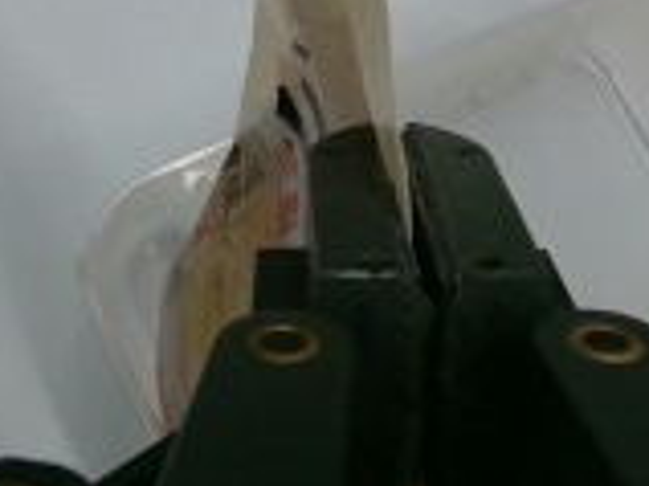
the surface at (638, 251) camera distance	13 inches
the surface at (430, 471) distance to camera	3 inches
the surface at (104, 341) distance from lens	11 inches
